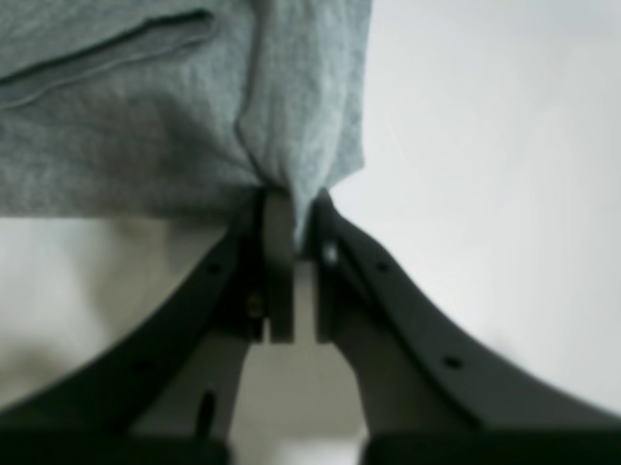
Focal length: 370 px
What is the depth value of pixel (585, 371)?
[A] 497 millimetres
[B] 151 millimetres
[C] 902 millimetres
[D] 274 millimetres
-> [B] 151 millimetres
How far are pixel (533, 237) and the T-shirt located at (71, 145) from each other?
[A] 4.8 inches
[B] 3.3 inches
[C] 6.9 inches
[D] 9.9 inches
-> [C] 6.9 inches
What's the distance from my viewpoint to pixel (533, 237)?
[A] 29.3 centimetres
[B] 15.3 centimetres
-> [B] 15.3 centimetres
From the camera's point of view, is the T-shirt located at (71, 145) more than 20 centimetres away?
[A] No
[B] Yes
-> [A] No
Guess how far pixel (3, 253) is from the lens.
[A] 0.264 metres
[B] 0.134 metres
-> [B] 0.134 metres
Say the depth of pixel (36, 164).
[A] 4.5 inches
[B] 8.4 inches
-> [A] 4.5 inches
